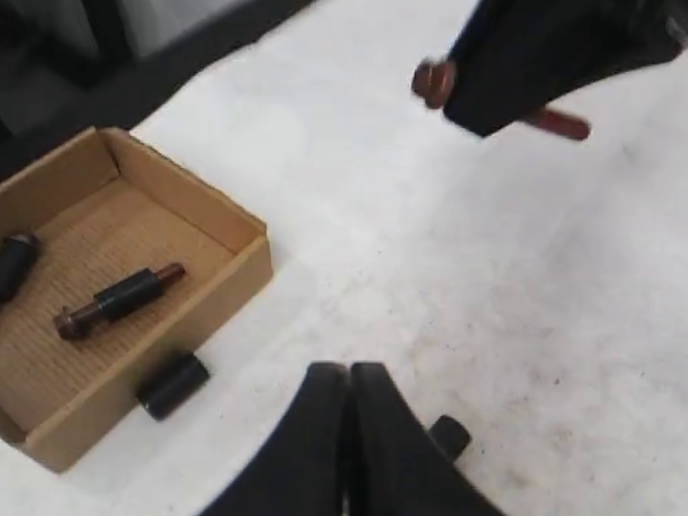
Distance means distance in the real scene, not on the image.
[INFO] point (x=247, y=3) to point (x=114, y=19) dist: 109 cm
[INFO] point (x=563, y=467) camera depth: 30 cm
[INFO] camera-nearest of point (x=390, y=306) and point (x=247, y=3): point (x=390, y=306)
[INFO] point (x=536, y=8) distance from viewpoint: 20 cm
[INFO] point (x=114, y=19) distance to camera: 144 cm
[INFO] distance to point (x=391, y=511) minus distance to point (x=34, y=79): -150 cm
